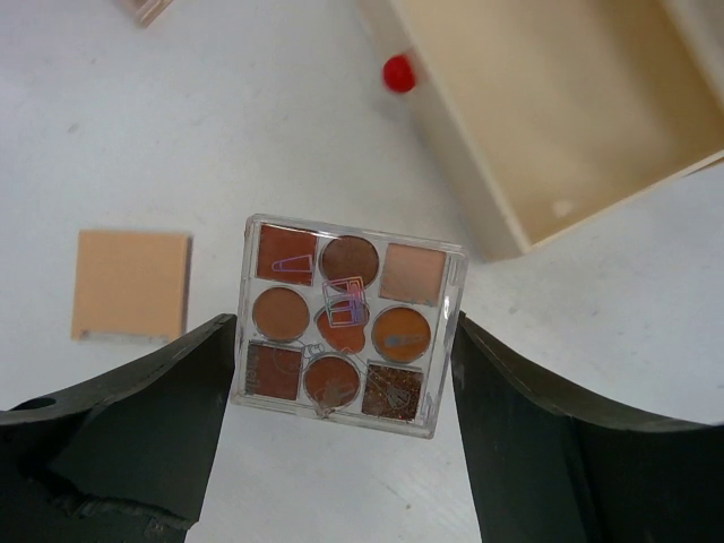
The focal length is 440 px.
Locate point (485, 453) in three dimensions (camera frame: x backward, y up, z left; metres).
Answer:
(-0.107, -0.043, -0.030)

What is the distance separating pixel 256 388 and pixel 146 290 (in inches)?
7.27

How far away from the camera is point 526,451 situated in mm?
81

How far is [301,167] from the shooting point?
0.279 meters

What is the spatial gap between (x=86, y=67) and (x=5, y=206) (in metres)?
0.105

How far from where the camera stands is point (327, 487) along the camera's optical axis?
0.877 feet

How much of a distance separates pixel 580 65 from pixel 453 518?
0.287m

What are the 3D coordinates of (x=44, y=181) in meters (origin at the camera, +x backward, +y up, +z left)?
(-0.285, 0.063, 0.207)

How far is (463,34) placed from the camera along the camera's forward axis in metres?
0.276

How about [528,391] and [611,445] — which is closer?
[611,445]

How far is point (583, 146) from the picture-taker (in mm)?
269

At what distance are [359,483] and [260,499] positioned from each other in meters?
0.061

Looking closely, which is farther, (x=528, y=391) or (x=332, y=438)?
(x=332, y=438)

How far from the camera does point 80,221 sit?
283 mm

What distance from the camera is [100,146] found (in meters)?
0.285

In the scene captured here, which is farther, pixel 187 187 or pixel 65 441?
pixel 187 187

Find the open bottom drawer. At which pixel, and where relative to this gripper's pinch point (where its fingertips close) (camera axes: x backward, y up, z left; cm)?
(566, 113), offset (-12.0, 11.8, -13.1)

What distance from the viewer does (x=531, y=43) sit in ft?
0.894
